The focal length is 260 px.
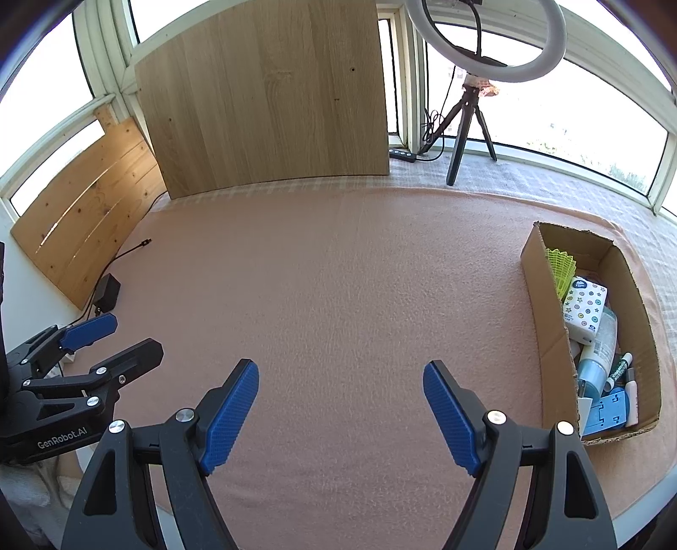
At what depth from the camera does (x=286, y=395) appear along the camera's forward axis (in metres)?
0.245

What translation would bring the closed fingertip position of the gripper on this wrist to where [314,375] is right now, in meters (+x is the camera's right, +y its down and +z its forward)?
(-0.027, 0.046, 0.125)

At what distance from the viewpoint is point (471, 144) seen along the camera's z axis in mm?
479

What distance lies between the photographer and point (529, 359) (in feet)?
0.727

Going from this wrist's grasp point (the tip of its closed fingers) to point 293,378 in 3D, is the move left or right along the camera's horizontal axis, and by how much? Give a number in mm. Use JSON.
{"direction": "left", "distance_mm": 48}

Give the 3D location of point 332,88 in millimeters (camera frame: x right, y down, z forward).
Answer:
(-13, -353, 347)

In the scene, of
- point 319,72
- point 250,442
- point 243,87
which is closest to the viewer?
point 250,442

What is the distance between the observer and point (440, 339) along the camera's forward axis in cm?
25.5

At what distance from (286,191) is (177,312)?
0.970 feet

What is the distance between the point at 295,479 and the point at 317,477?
0.068 feet

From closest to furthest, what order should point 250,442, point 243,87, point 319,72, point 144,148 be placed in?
point 250,442 < point 319,72 < point 243,87 < point 144,148

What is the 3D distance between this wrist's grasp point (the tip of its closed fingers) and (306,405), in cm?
13.4

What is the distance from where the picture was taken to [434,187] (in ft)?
1.354

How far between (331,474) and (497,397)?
6.87 inches

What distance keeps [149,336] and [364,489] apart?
35.0 centimetres

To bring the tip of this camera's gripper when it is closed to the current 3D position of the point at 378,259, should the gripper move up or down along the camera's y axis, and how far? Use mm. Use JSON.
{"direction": "up", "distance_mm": 80}

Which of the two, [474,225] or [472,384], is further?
[474,225]

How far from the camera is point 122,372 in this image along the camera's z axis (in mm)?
102

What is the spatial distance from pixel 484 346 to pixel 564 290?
0.125 meters

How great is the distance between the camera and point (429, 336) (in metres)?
0.260

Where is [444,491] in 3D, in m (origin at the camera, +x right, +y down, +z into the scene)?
(0.092, 0.175, 0.168)

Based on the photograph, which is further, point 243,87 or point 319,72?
point 243,87

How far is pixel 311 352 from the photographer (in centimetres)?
26.9

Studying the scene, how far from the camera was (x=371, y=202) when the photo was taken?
404 mm

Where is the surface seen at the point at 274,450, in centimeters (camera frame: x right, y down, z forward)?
(-6.2, 15.0, 21.2)

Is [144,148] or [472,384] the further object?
[144,148]

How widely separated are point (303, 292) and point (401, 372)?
0.151 m
